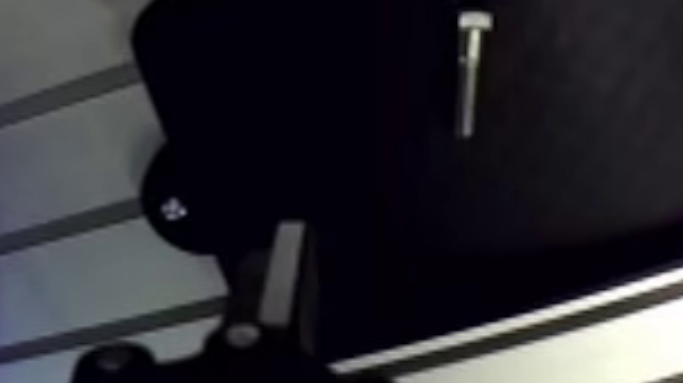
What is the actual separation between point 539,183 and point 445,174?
35 mm

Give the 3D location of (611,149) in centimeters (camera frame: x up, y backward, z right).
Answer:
(1.4, -30.1, 9.7)

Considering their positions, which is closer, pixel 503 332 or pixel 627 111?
pixel 627 111

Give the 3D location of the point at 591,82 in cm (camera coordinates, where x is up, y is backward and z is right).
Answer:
(3.7, -29.0, 8.7)

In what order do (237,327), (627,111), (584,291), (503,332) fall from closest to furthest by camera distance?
(237,327), (627,111), (584,291), (503,332)

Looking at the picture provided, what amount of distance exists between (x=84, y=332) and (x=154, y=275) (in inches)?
1.87

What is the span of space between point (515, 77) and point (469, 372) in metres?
0.133

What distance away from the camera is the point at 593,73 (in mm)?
288

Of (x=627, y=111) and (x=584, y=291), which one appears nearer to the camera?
(x=627, y=111)

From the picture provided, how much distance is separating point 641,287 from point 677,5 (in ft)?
0.392

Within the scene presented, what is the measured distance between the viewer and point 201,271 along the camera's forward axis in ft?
1.089

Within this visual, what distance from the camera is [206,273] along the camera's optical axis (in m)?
0.332

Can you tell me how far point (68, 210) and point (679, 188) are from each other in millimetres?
231

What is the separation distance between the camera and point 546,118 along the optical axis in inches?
11.65

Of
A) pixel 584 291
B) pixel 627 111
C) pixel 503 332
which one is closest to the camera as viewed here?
pixel 627 111

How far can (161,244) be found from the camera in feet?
1.073

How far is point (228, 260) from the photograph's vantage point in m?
0.319

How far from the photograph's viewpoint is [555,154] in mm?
302

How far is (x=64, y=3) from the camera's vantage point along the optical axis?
284 millimetres

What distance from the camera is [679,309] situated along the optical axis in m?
0.341

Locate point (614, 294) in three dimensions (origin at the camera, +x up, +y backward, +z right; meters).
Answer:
(-0.043, -0.339, 0.110)

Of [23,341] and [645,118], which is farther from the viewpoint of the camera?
[23,341]

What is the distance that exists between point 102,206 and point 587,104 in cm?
18.2
